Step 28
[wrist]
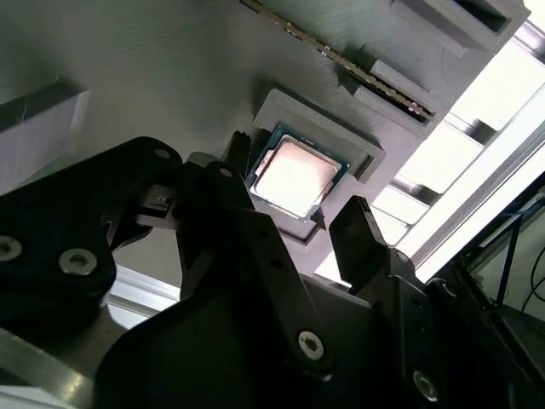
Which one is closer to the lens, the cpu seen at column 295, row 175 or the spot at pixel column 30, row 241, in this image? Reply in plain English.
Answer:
The spot at pixel column 30, row 241 is in front.
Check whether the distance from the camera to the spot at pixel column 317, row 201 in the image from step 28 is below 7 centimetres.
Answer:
no
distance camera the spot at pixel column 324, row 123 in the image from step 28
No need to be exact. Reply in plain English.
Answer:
That's 14 centimetres.
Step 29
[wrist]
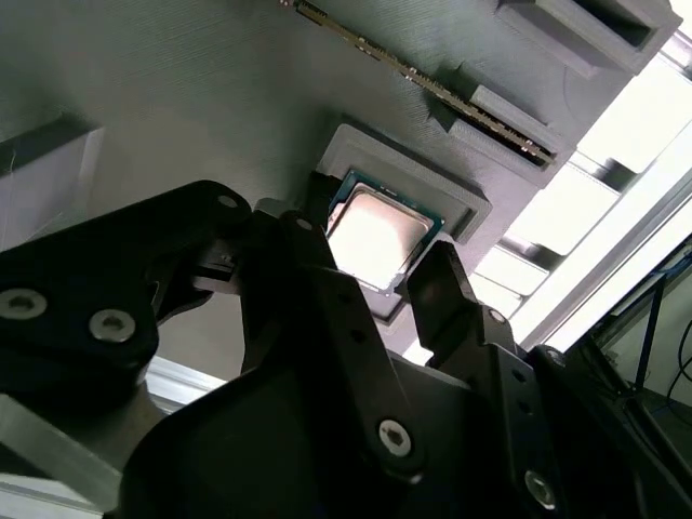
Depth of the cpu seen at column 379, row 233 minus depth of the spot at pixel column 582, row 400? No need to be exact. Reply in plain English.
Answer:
Around 5 centimetres, I think.
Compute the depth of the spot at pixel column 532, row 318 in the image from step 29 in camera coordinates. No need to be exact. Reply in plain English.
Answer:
Roughly 19 centimetres from the viewpoint.
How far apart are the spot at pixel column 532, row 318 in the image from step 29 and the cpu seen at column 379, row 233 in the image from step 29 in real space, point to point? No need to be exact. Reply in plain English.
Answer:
My estimate is 9 centimetres.
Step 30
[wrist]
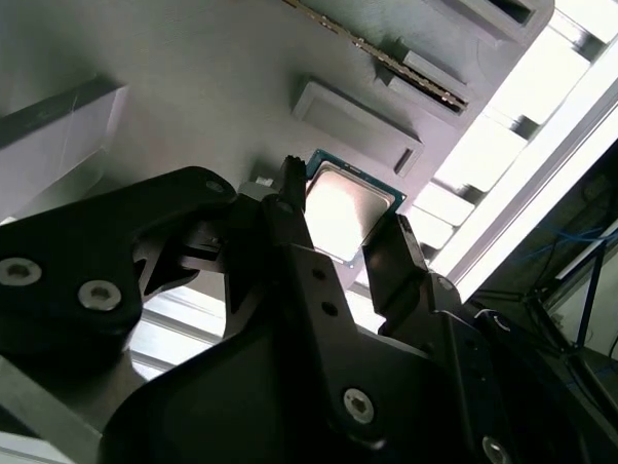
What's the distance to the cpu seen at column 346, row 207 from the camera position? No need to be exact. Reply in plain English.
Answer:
It's about 15 centimetres away.
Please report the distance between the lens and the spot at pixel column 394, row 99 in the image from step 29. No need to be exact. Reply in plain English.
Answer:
Somewhere near 13 centimetres.
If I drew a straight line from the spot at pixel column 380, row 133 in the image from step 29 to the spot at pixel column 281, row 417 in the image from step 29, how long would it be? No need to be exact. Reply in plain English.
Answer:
Straight line: 10 centimetres.
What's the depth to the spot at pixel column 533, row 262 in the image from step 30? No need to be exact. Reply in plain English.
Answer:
Roughly 125 centimetres.
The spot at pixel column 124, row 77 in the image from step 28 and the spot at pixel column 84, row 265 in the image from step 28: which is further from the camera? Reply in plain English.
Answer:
I think the spot at pixel column 124, row 77 in the image from step 28.
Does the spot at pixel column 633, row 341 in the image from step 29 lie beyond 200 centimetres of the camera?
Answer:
no
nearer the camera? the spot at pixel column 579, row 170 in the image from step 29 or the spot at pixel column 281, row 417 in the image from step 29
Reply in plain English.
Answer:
It's the spot at pixel column 281, row 417 in the image from step 29.
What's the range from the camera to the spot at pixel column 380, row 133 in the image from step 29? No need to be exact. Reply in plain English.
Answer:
Its depth is about 14 centimetres.
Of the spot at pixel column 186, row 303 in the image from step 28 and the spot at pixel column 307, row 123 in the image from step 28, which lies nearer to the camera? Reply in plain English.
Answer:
I'd say the spot at pixel column 186, row 303 in the image from step 28.
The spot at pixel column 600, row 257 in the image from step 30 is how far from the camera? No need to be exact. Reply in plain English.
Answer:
It's 101 centimetres away.
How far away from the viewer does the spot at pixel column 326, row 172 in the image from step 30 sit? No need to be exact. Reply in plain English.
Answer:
It's about 14 centimetres away.
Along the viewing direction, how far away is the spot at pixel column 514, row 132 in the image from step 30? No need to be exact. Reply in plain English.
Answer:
I'd say 19 centimetres.
